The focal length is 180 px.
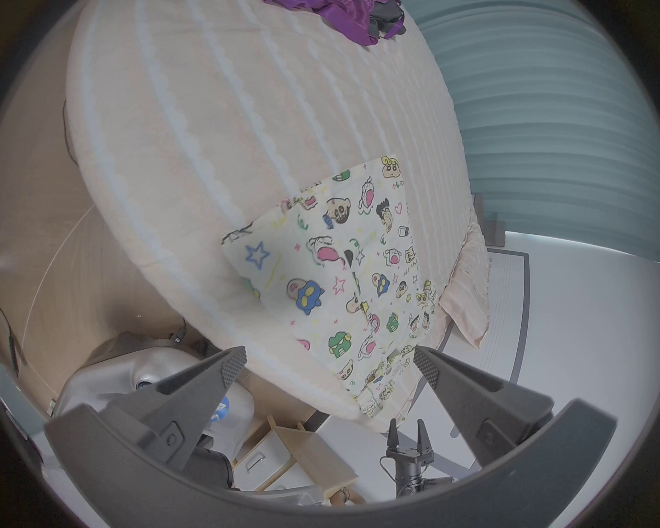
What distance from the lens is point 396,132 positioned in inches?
12.65

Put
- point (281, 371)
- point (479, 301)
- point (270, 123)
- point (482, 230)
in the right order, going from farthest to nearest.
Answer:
point (482, 230) > point (479, 301) > point (281, 371) > point (270, 123)

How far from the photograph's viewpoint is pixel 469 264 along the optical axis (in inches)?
29.06

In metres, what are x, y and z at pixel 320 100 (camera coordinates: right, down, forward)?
(-0.012, -0.233, 0.198)

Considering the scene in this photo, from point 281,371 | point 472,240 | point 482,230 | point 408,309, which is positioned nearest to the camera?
point 281,371

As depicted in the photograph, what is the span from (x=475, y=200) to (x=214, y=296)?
1825mm

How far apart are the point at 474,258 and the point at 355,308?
0.891 metres

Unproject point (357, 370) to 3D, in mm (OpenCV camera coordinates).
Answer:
(56, 210, 318)

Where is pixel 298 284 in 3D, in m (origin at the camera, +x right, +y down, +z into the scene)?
(-0.036, 0.024, 0.207)

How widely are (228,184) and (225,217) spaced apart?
34 mm

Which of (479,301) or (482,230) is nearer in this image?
(479,301)

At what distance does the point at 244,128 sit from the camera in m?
0.151

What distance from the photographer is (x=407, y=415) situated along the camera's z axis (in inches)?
25.17

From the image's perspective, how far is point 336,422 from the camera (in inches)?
33.21

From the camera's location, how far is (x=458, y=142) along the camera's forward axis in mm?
735

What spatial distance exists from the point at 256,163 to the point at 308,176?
6.8 cm

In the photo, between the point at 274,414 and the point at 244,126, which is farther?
the point at 274,414

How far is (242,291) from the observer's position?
0.176 meters

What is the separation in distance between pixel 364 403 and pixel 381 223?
0.409 m

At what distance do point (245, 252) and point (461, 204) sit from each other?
1009mm

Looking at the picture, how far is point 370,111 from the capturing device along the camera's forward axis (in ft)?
0.859

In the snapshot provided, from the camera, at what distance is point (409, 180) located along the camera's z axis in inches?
14.61

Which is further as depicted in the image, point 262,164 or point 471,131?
point 471,131
